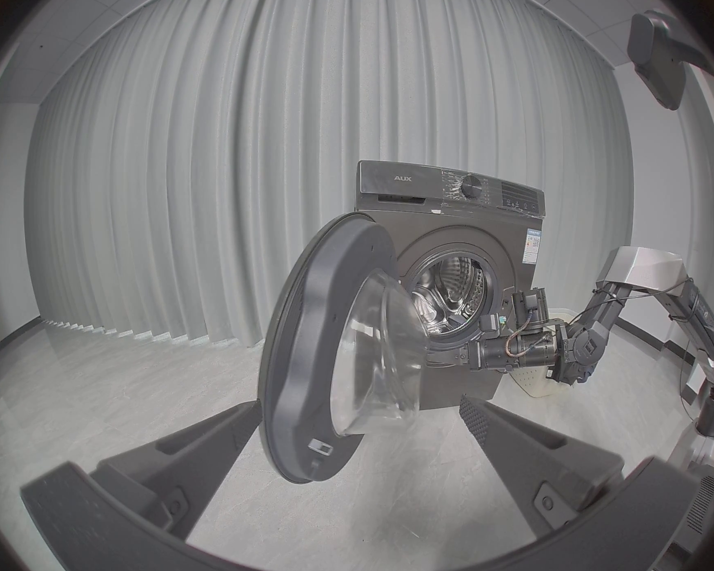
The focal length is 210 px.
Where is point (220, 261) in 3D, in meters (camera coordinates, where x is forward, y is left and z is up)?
(1.046, 0.753, 0.142)

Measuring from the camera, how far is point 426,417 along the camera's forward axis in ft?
2.286

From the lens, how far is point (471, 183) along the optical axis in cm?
48.1

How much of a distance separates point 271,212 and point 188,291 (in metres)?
0.683

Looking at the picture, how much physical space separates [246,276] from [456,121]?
4.470 ft

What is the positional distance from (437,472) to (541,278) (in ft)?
4.554

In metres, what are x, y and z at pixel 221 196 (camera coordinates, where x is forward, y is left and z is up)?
(0.903, 0.667, 0.451)

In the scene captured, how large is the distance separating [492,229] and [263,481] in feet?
3.219

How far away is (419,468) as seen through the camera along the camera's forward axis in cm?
49.9

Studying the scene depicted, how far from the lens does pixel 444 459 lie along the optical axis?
52.1 cm

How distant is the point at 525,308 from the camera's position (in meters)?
0.269

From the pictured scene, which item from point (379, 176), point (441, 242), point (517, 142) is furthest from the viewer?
point (517, 142)

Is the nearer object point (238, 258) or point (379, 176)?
point (379, 176)

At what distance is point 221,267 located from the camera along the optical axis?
1038 mm

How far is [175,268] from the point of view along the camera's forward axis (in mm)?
969

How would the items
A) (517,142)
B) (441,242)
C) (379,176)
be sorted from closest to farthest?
(379,176) → (441,242) → (517,142)

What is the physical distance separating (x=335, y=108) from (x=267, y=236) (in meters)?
0.713

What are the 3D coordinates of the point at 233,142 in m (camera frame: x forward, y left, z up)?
(0.831, 0.595, 0.705)

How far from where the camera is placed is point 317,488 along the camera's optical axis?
0.441 metres

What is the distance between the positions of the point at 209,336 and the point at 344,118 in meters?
1.371

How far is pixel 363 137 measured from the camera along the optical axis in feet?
3.015

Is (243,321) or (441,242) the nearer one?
(441,242)

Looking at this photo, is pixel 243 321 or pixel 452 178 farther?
pixel 243 321
